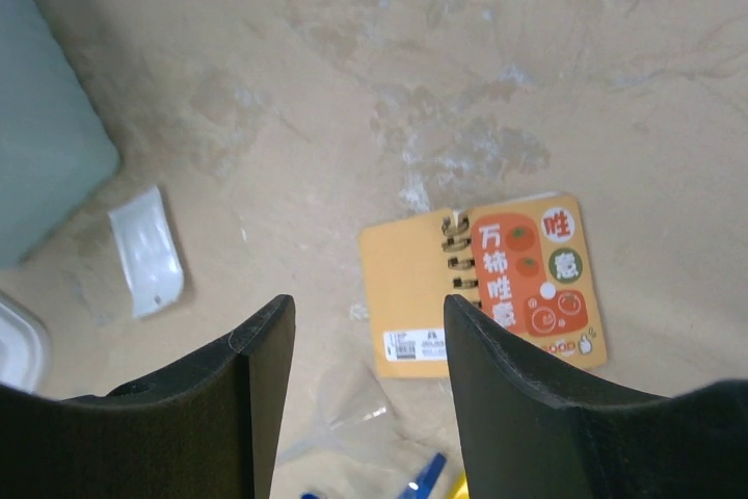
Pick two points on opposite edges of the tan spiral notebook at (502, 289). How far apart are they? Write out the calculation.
Real span: about 14.3 cm
Endpoints: (370, 309), (591, 277)
Span in pixels = sqrt((591 - 370)^2 + (309 - 277)^2) = 223 px
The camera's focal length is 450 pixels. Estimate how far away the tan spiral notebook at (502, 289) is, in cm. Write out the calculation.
Depth = focal length * real span / span in pixels = 450 * 14.3 / 223 = 28.9 cm
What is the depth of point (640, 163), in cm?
27.4
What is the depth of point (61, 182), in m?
0.35
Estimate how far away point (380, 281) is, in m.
0.31
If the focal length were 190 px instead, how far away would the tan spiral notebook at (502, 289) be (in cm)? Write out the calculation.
Depth = focal length * real span / span in pixels = 190 * 14.3 / 223 = 12.2 cm
